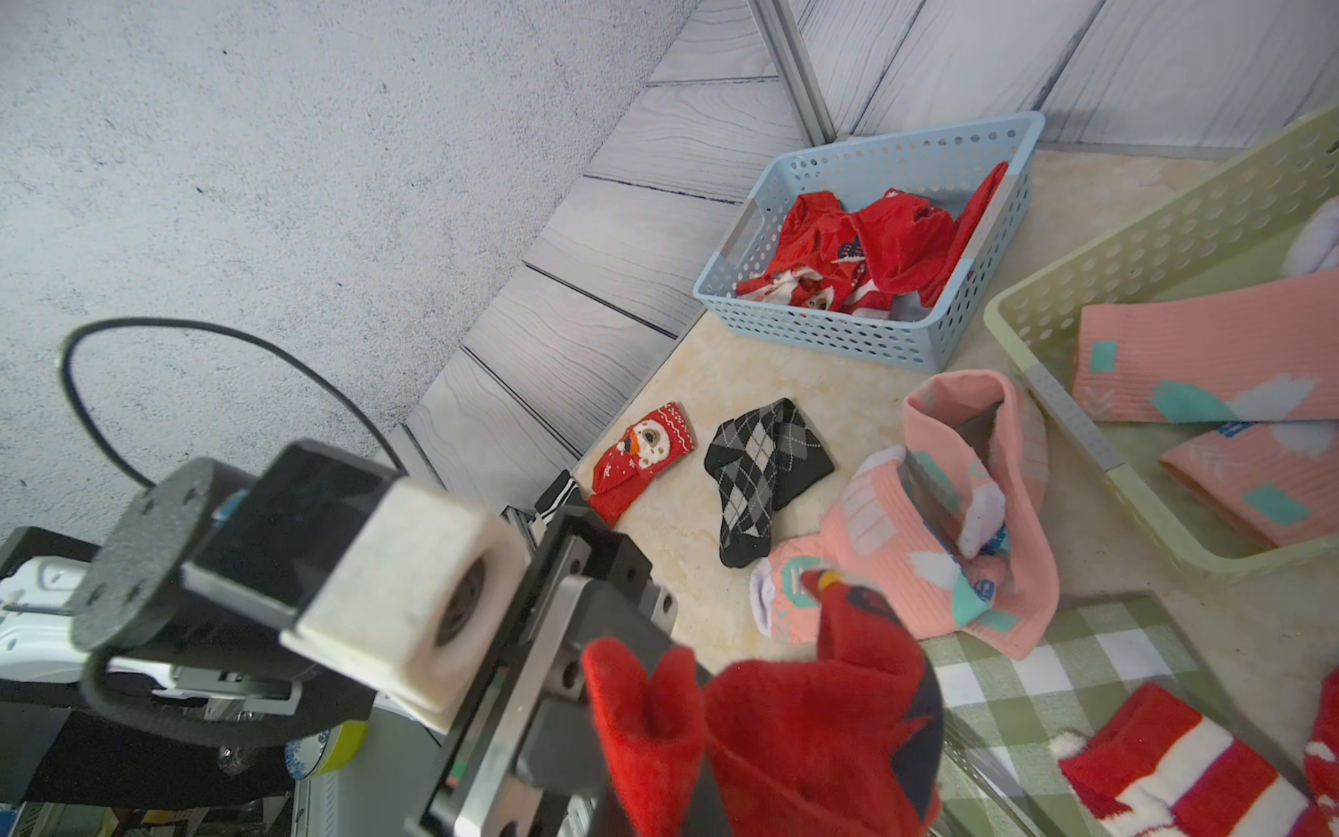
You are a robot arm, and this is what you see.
Suppose both were swapped for identical balls at the same spots. Which ball would appear tinier, the striped Santa sock at x=1164, y=777 or the red sock at x=657, y=440?
Answer: The red sock.
If you convert top-origin pixel y to y-up coordinates using y' = height - y, which has the smaller y', the red sock at x=657, y=440 or the striped Santa sock at x=1164, y=777?
Answer: The striped Santa sock.
Copying the photo's arrangement of the striped Santa sock at x=1164, y=777 and the red sock at x=657, y=440 onto a shelf, which side would the striped Santa sock at x=1164, y=777 occupy, right or left?
Answer: Right.
After rotating the image 360 degrees, does the red sock at x=657, y=440 appear to the left of the striped Santa sock at x=1164, y=777?
Answer: Yes.
Reading the photo as a north-up map, which of the red sock at x=657, y=440 or the striped Santa sock at x=1164, y=777 would you reach first when walking in from its northern edge?
Answer: The red sock.
